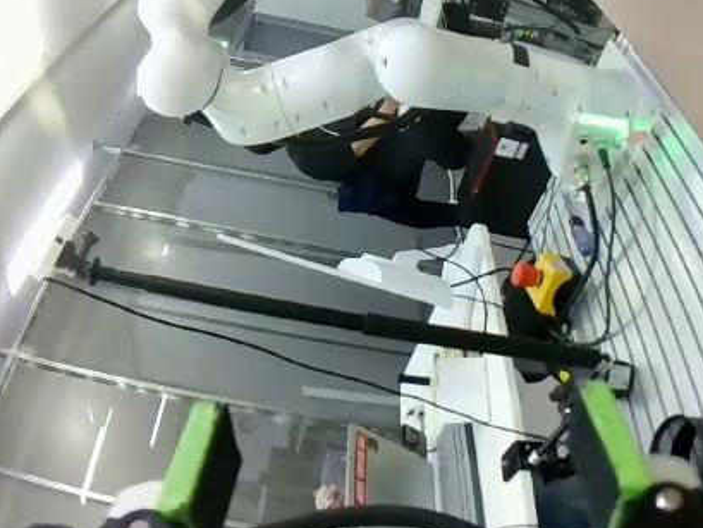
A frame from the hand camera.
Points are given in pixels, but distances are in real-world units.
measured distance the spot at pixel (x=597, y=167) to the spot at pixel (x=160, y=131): 3625 mm.
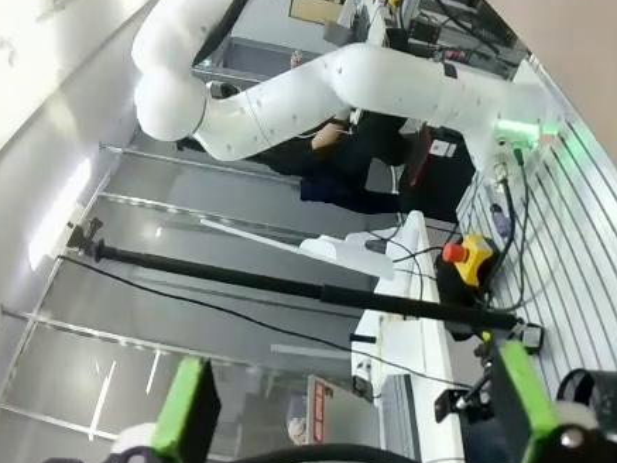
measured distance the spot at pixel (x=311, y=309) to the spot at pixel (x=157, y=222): 1234 mm.
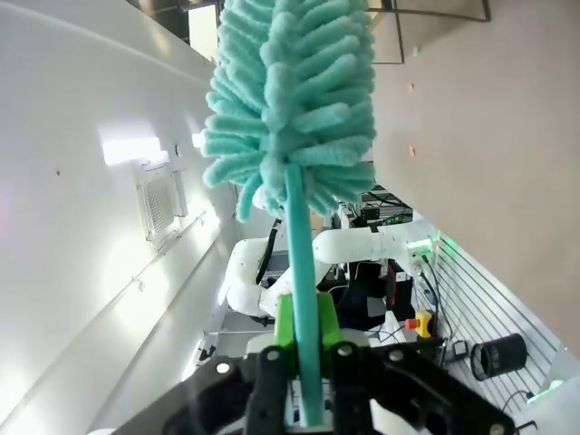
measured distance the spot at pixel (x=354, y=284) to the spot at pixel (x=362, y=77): 2811 mm.
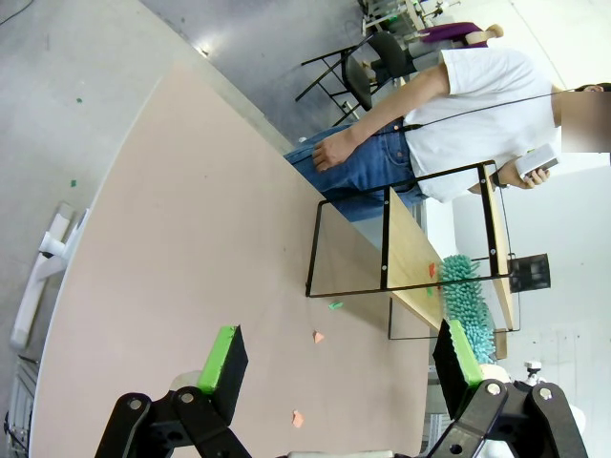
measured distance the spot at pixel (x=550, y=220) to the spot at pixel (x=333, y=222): 2576 mm.
